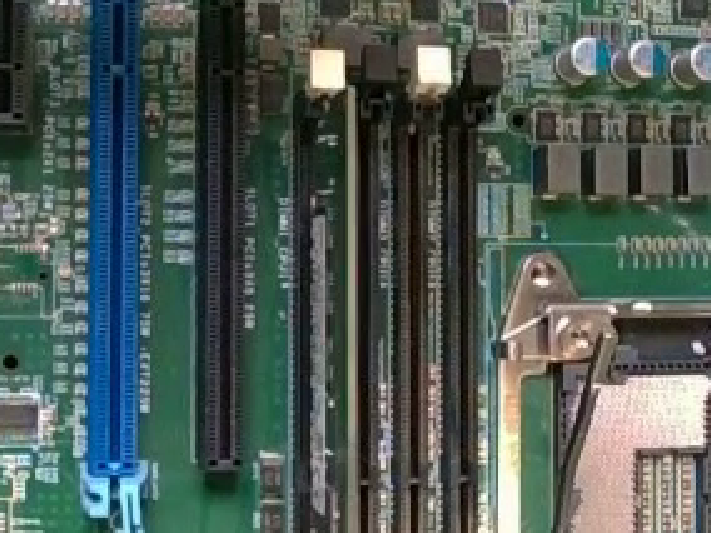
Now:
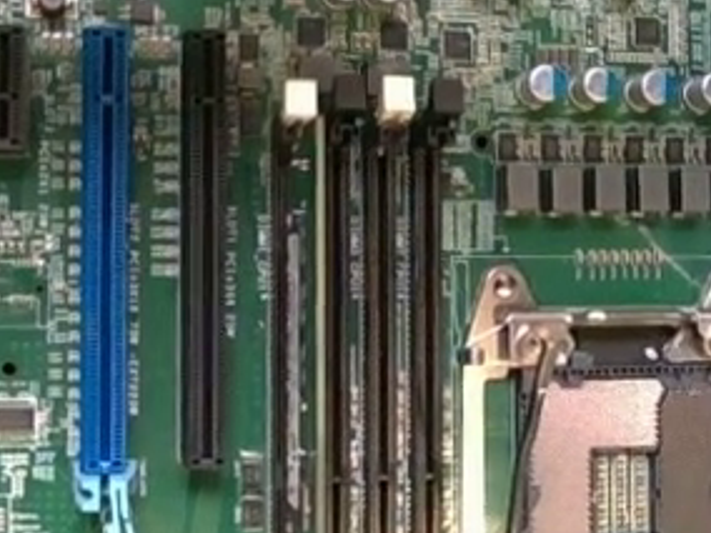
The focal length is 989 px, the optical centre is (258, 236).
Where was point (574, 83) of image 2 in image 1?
[617, 58]
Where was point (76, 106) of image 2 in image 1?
[83, 79]
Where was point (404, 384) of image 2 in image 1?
[435, 380]
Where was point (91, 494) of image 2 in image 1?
[99, 498]
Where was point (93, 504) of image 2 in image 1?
[102, 509]
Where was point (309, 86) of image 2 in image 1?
[336, 57]
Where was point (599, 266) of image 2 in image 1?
[643, 254]
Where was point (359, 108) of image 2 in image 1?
[389, 82]
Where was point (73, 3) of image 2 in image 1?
out of view
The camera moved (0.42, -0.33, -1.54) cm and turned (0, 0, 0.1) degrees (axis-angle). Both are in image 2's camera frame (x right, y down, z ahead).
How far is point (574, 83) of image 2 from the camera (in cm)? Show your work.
Match in image 1: (617, 58)
Lens distortion: small
Corrected for the turn = (617, 58) rotated by (0, 0, -0.1) degrees = (617, 57)
Disparity in x = 617 − 574 = 43 px
Pixels from centre = 617 − 258 = 359 px
Depth = (focal length × move right − pixels from centre × move ahead) / disparity = (989 × 0.42 − 359 × (-1.54)) / 43 = (415.38 − (-552.86)) / 43 = 968.24 / 43 = 22.5 cm
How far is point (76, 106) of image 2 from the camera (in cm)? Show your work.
Match in image 1: (83, 79)
Lens distortion: small
Corrected for the turn = (83, 79) rotated by (0, 0, -0.1) degrees = (83, 79)
Disparity in y = 79 − 106 = -27 px
Pixels from centre = 79 − 236 = -157 px
Depth = (focal length × move down − pixels from centre × move ahead) / disparity = (989 × (-0.33) − (-157) × (-1.54)) / (-27) = (-326.37 − 241.78) / (-27) = -568.15 / (-27) = 21.0 cm
